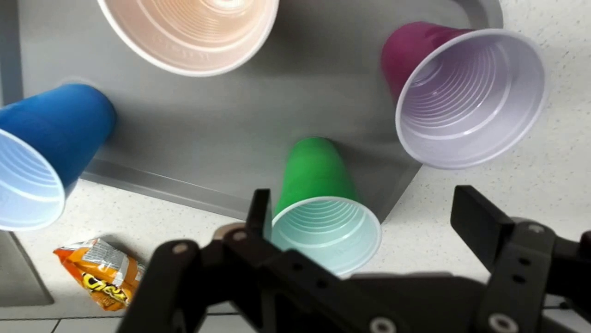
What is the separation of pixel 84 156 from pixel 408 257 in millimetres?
401

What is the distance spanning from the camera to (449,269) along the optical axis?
0.481 m

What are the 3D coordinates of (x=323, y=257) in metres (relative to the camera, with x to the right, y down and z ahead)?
(0.023, 0.086, 0.306)

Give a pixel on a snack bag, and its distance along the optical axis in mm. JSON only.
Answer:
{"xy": [104, 275], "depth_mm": 390}

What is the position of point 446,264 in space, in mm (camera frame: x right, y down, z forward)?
(208, 143, 474)

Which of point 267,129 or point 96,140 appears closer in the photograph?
point 96,140

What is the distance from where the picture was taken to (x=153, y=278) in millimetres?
92

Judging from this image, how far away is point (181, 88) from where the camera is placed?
0.320m

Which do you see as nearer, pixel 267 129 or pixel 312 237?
pixel 312 237

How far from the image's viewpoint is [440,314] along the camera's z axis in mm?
80

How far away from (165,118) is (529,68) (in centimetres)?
30.3

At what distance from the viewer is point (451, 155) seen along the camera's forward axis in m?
0.244

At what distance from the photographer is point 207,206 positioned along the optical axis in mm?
384

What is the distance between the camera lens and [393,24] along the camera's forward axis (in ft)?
0.966

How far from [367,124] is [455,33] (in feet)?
0.504

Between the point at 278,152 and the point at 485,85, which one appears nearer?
the point at 485,85

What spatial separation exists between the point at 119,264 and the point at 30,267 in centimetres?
15.6

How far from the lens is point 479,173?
39.0cm
